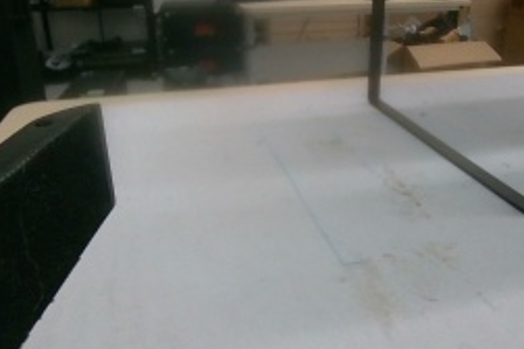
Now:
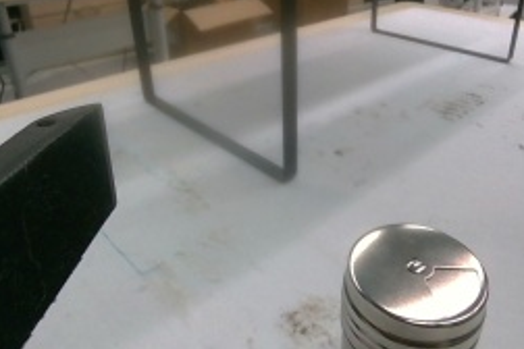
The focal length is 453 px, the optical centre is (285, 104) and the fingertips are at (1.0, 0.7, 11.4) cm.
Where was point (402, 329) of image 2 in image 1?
out of view
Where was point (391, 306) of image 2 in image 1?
out of view
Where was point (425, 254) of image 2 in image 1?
out of view
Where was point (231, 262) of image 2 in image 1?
[452, 284]
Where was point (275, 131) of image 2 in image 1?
[522, 158]
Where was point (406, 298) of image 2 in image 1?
out of view
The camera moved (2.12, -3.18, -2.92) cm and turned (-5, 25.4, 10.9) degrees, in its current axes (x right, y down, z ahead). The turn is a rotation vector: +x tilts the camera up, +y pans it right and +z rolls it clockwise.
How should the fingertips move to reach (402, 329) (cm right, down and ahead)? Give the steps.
In image 1: out of view, so can't triangulate
Depth by eye ≈ 11.7 cm
Right of the camera = (x - centre x) × depth / focal length = (402 - 285) × 11.7 / 453 = 3.0 cm
Down from the camera = (y - centre y) × depth / focal length = (329 - 104) × 11.7 / 453 = 5.8 cm
Offset = (right, down, depth) - fingertips = (3.0, 5.8, 11.7) - (1.0, 0.7, 11.4) = (2.0, 5.1, 0.3) cm
Between the fingers? no
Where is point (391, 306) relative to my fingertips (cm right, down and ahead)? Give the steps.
In image 1: out of view, so can't triangulate
Depth by eye ≈ 12.1 cm
Right of the camera = (x - centre x) × depth / focal length = (391 - 285) × 12.1 / 453 = 2.8 cm
Down from the camera = (y - centre y) × depth / focal length = (306 - 104) × 12.1 / 453 = 5.4 cm
Offset = (right, down, depth) - fingertips = (2.8, 5.4, 12.1) - (1.0, 0.7, 11.4) = (1.8, 4.7, 0.7) cm
Between the fingers? no
